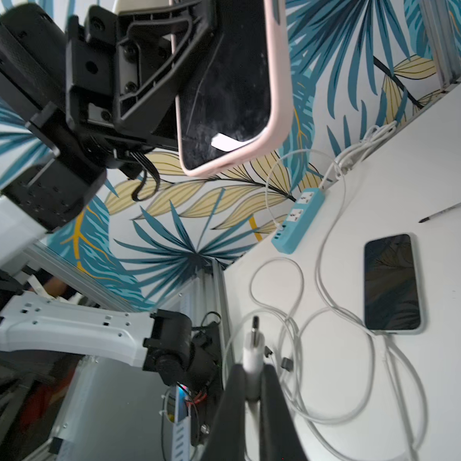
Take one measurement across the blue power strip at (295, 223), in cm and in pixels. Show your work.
Real span ≈ 16.4 cm
Edge pixels: (279, 251), (318, 188)
Apparent span = √((318 − 279)² + (251 − 188)²) = 74 px
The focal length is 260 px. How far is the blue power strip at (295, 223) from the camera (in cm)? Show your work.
Depth = focal length × real span / apparent span = 260 × 16.4 / 74 = 57.6 cm
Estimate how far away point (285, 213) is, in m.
0.73
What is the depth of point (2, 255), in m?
0.27
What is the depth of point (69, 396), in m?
0.77
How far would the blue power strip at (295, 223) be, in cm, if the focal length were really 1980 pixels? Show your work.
Depth = focal length × real span / apparent span = 1980 × 16.4 / 74 = 438.8 cm
